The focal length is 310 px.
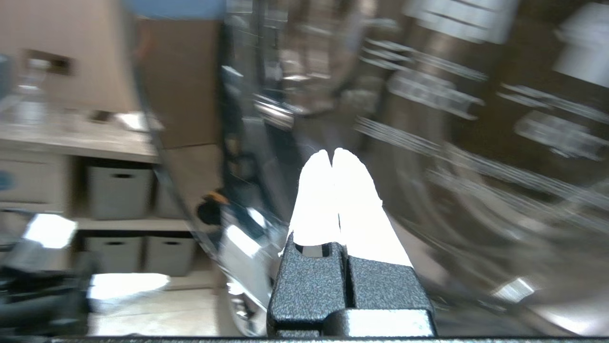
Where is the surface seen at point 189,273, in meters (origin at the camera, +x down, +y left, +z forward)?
(0.611, 0.697, 1.837)

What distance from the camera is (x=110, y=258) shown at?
5.143 feet

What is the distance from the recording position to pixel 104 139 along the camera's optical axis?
4.247 ft

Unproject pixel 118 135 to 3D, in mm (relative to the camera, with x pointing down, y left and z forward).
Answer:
(-158, 843, 1377)

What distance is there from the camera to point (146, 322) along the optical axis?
153.7 cm

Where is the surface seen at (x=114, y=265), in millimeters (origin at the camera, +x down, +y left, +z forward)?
(494, 1000, 1596)

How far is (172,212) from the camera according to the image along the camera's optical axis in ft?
5.23

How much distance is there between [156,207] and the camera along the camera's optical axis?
5.083ft

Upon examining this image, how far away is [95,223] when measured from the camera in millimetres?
1444

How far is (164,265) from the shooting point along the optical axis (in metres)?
1.71

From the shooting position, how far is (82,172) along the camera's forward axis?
1352 millimetres

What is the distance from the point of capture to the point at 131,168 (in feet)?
4.53
